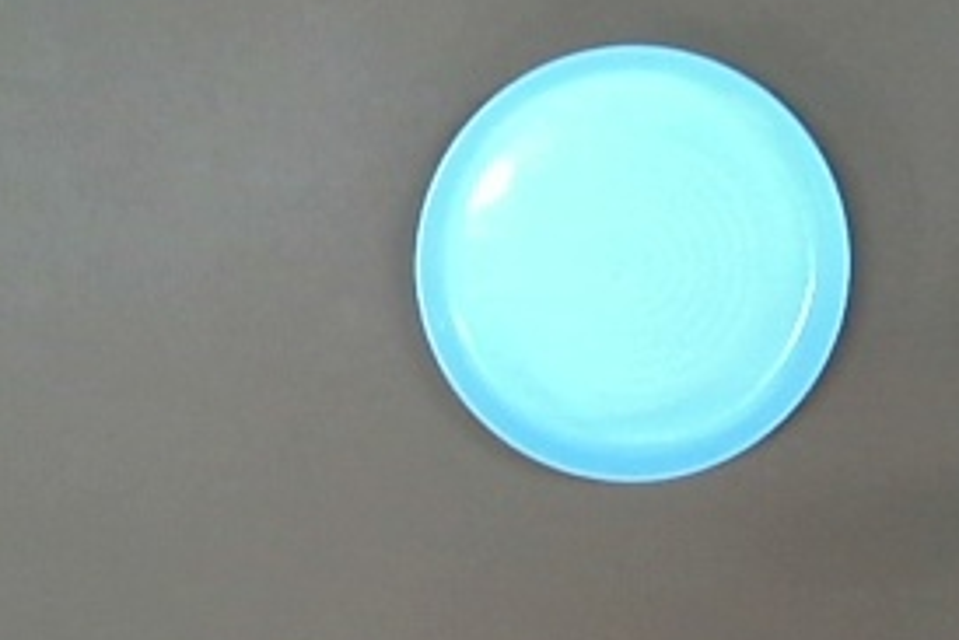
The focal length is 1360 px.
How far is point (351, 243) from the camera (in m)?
0.61
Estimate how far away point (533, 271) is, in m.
0.60
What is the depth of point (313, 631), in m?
0.64
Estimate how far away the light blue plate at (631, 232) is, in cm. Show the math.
Actual span ≈ 18.6 cm
Opposite edges: (633, 47), (633, 480)
Span in pixels = 480 − 47 = 433 px
Depth = focal length × actual span / span in pixels = 1360 × 18.6 / 433 = 58.4 cm
